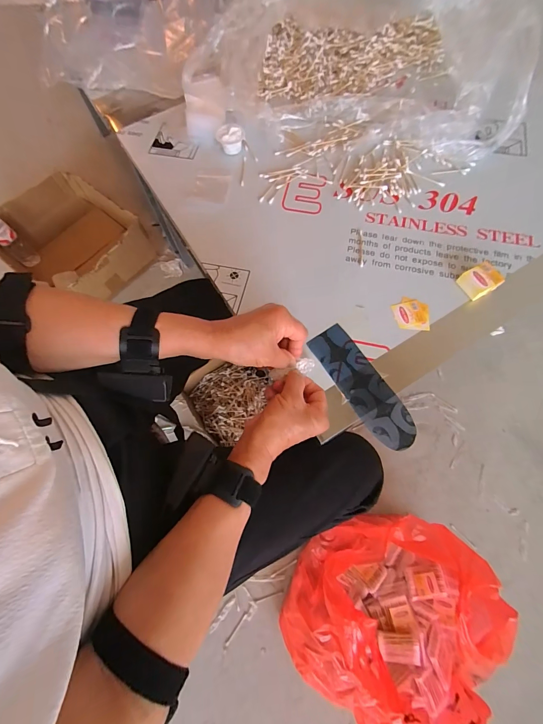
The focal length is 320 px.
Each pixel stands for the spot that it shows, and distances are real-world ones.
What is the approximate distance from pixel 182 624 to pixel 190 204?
1.900 ft

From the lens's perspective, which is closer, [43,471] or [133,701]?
[43,471]

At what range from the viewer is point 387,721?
1.604 feet

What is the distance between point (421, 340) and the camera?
1.535 ft

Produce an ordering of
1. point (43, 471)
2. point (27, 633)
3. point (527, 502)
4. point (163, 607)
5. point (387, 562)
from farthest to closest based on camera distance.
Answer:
1. point (527, 502)
2. point (387, 562)
3. point (163, 607)
4. point (43, 471)
5. point (27, 633)

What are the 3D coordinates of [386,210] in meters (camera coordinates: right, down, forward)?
(0.197, -0.260, 0.544)

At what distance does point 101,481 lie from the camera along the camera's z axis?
0.264m

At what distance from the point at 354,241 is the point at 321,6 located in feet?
1.919

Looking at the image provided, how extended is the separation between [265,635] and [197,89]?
3.703 feet

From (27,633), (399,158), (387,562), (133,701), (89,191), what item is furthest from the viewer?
(89,191)

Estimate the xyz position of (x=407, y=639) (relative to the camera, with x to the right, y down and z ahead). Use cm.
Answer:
(25.4, 51.8, 59.2)

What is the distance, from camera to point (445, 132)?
55.0 centimetres

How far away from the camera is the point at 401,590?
632 millimetres

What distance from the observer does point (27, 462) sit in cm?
17.8

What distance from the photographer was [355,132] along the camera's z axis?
0.599 m

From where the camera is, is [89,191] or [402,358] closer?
[402,358]

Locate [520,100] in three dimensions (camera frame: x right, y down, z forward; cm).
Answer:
(38.9, -40.8, 49.5)

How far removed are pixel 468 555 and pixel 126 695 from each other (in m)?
0.462

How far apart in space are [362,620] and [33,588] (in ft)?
1.853

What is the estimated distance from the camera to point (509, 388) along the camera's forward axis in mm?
896

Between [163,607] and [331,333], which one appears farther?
[331,333]

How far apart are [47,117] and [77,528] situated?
1.846m

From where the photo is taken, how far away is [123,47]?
705mm
